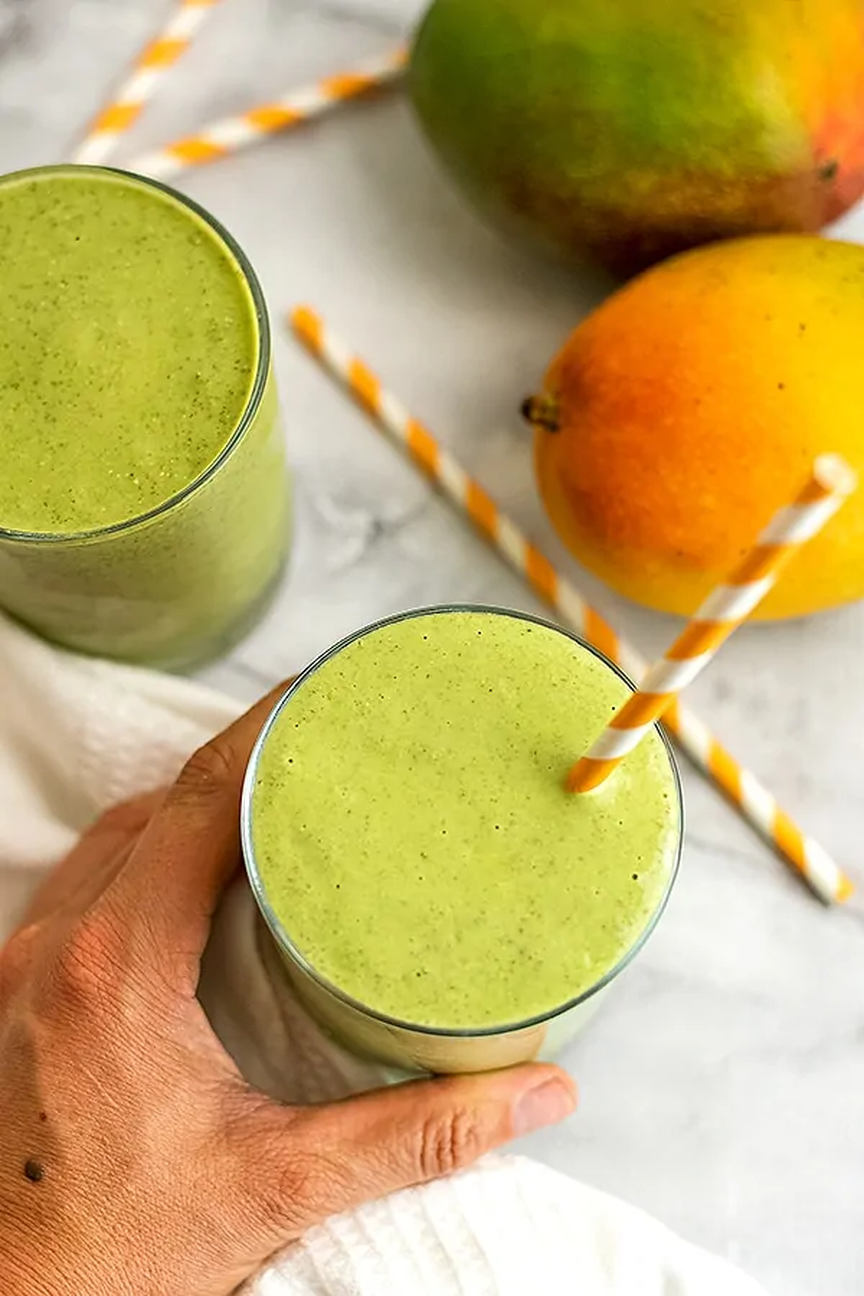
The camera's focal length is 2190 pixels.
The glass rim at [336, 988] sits 16 in from the camera.
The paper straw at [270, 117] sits 23 in from the camera.
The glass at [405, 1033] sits 16 in from the camera.
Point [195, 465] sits 18 in from the camera.
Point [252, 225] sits 23 in from the camera.
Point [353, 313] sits 22 in from the camera.
